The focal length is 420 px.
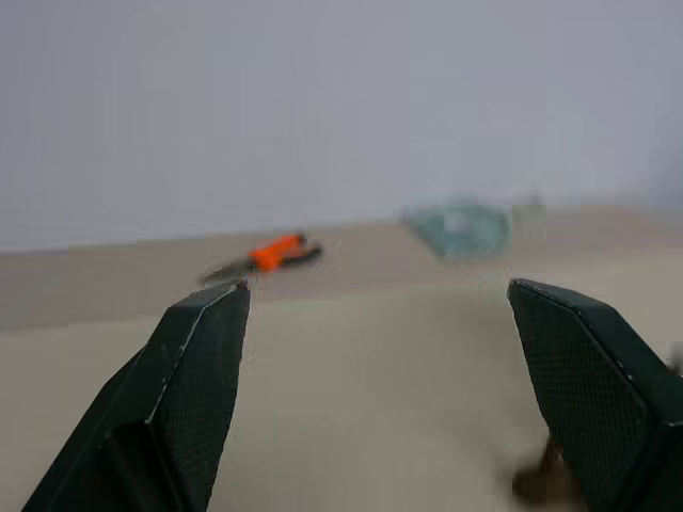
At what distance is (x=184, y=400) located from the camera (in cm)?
6.3

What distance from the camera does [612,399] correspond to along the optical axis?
63mm

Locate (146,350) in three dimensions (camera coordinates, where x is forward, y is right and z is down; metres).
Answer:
(0.066, -0.031, 0.015)

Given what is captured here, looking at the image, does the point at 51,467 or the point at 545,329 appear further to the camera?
the point at 545,329

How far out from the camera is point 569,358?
75mm

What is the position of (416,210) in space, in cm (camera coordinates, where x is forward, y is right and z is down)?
(58.7, 10.5, -6.6)

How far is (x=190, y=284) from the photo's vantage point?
0.424 metres

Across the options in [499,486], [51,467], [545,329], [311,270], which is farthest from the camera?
[311,270]

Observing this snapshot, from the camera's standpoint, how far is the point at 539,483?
0.762 ft

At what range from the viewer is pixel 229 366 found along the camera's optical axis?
0.085 meters

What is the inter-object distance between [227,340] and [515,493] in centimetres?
21.8

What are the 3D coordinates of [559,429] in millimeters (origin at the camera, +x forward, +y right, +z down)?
(79, 41, 32)

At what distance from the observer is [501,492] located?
0.229m

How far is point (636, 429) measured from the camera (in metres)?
0.059

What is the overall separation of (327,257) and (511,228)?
0.802 ft

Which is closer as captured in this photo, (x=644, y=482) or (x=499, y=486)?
(x=644, y=482)

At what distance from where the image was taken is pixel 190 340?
68 mm

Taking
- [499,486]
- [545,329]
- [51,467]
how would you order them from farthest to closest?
[499,486]
[545,329]
[51,467]

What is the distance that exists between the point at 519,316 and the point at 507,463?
0.616 ft

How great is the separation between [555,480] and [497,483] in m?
0.033

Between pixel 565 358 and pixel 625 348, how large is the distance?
12 mm

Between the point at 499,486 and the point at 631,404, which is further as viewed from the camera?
the point at 499,486
